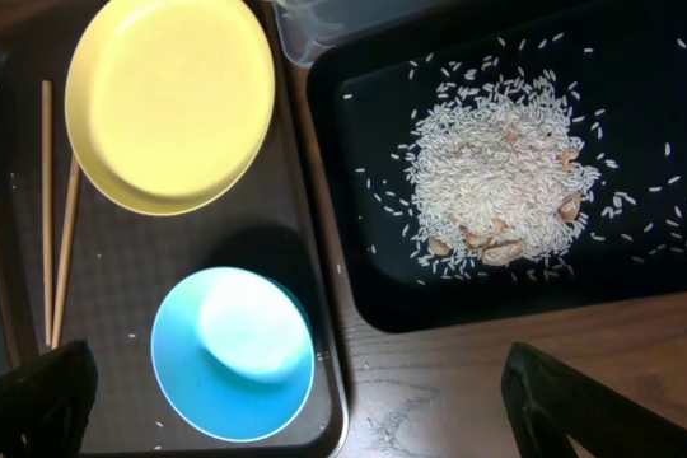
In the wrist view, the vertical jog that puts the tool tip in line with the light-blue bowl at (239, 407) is 17.9 centimetres down.
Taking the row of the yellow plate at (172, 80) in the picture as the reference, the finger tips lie below it.
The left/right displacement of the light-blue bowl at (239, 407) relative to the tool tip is 4.1 centimetres left.
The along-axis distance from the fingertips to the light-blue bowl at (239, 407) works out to 15.1 centimetres.
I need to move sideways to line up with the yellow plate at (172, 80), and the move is 10.1 centimetres left.
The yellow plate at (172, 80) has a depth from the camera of 33.6 centimetres.
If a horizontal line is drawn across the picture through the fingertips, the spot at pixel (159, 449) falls below it.
